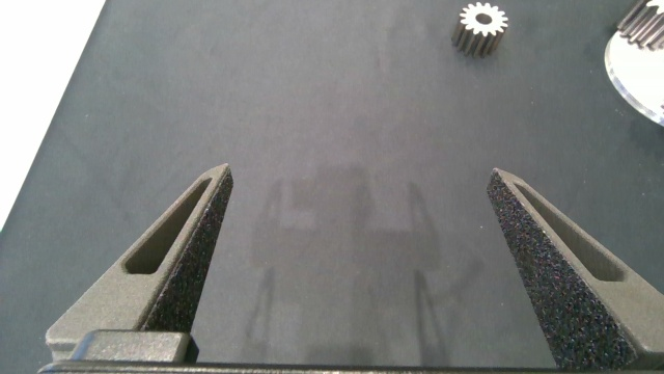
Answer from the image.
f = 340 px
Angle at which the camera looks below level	66 degrees
